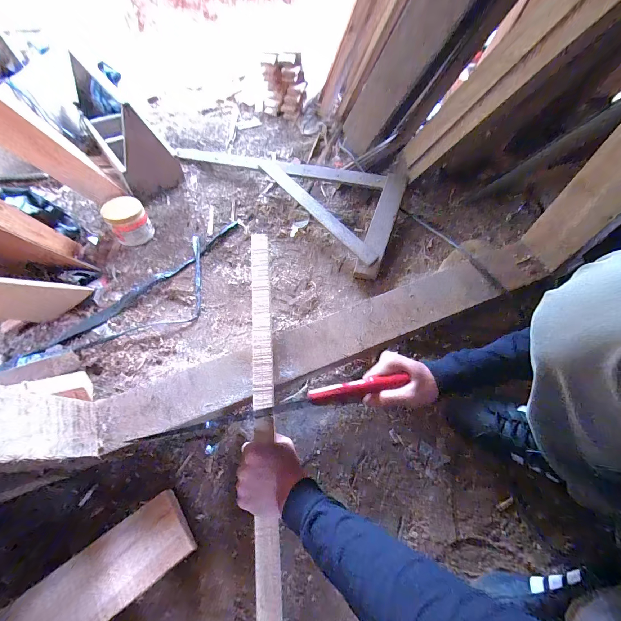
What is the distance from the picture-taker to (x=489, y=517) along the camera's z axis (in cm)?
47.9

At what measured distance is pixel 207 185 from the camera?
95.3 centimetres

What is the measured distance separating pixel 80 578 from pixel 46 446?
211 mm

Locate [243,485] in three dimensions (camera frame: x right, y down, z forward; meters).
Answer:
(-0.093, 0.241, 0.397)

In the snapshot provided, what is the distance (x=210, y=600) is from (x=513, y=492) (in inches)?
20.11

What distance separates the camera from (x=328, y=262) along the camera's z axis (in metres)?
0.791

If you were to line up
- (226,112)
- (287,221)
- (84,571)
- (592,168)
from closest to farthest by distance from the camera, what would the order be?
(84,571), (592,168), (287,221), (226,112)

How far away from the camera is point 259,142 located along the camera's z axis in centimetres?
107.4

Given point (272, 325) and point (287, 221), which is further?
point (287, 221)

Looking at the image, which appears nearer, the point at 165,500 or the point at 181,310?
the point at 165,500

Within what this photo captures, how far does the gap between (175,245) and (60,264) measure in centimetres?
26.4

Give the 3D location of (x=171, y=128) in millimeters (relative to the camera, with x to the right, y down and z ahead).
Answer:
(-539, -710, 1123)

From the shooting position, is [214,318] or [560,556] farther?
[214,318]

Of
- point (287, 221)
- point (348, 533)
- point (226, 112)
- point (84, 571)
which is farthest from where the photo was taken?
point (226, 112)

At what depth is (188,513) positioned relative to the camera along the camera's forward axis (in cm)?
48.1

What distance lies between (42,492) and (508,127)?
115.0cm

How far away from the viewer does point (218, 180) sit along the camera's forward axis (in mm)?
973

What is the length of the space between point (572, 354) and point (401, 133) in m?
0.910

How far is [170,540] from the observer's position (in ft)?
1.435

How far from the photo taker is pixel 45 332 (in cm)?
67.7

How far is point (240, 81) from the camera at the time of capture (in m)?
1.354

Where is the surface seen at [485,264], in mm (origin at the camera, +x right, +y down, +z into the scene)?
(368, -97, 606)

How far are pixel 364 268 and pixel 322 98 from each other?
2.821ft
